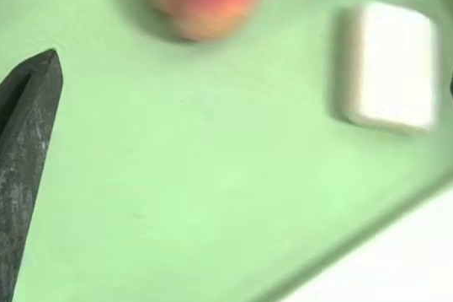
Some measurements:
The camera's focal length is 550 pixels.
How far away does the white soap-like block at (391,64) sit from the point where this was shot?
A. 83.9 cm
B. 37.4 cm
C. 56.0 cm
B. 37.4 cm
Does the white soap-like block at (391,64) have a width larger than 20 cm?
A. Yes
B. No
B. No
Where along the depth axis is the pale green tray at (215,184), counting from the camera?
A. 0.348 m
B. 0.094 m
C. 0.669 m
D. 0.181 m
A. 0.348 m
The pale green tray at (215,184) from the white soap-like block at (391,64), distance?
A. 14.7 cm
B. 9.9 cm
A. 14.7 cm
